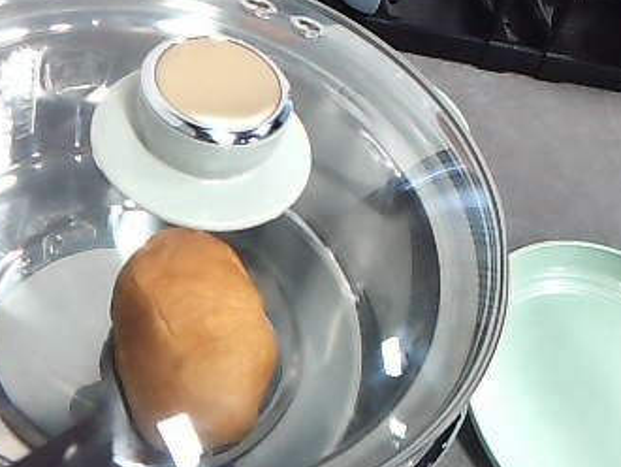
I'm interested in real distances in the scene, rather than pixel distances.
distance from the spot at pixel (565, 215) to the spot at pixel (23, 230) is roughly 14 inches
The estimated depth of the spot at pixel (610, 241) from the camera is 23 inches.
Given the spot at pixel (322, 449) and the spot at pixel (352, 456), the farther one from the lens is the spot at pixel (322, 449).
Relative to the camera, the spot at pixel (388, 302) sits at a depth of 16 inches.
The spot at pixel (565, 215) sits 23 inches from the camera.
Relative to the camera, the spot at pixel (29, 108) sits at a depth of 15 inches.
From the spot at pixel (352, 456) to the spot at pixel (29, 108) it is 8 inches.
